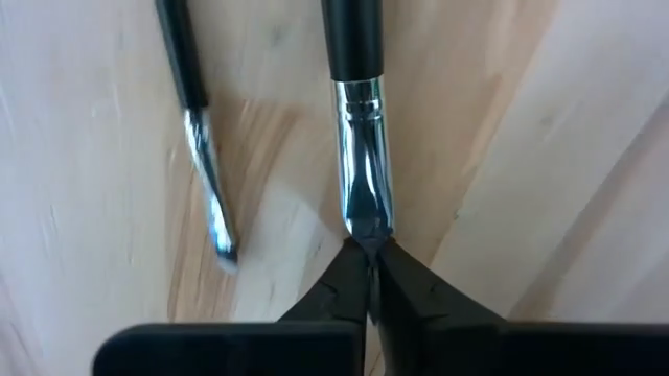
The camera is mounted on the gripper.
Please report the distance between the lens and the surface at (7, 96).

approx. 7.5 cm

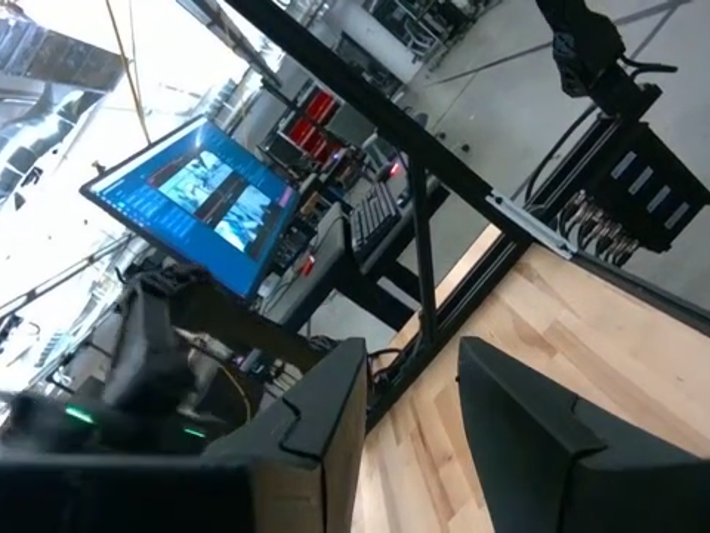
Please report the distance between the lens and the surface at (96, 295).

approx. 475.1 cm

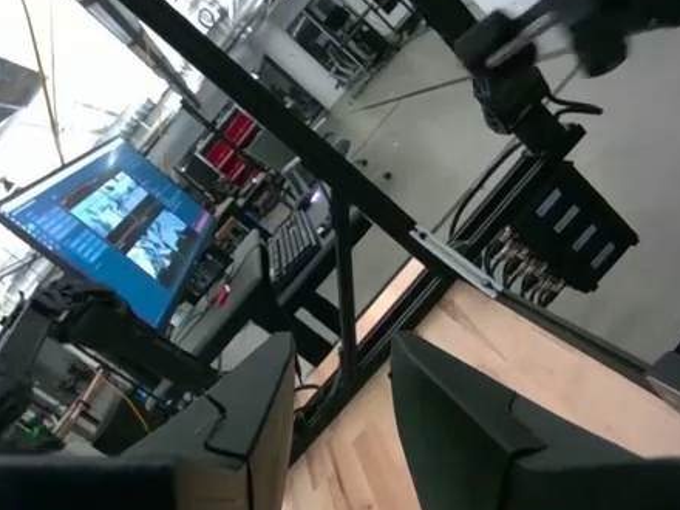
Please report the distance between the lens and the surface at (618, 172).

approx. 202.8 cm

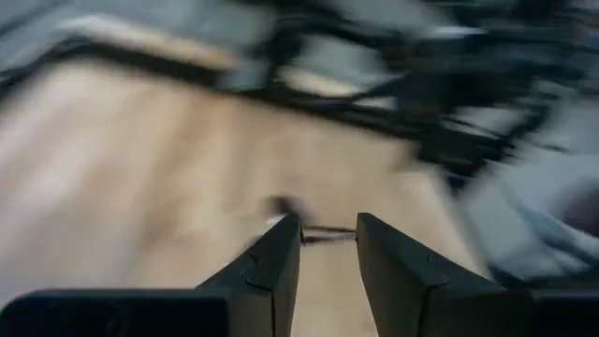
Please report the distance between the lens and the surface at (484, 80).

approx. 37.9 cm

